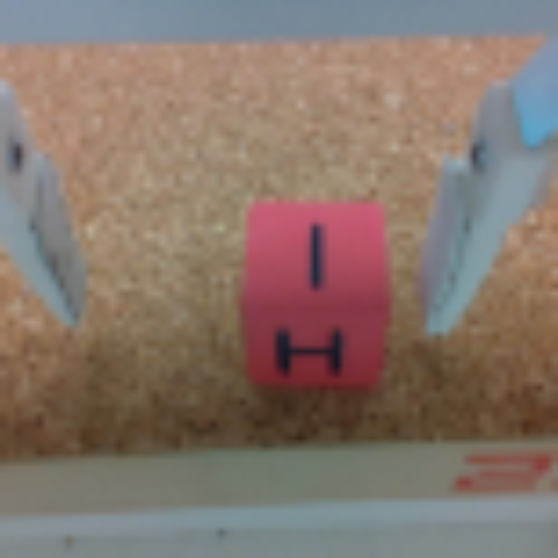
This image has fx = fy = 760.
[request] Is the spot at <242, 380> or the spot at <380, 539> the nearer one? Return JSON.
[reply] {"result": "spot at <242, 380>"}
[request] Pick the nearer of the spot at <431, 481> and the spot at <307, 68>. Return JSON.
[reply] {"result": "spot at <431, 481>"}
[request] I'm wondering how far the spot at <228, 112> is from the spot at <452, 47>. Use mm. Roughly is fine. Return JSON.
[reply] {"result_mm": 90}
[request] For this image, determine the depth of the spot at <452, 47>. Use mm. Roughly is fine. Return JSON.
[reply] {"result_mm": 289}
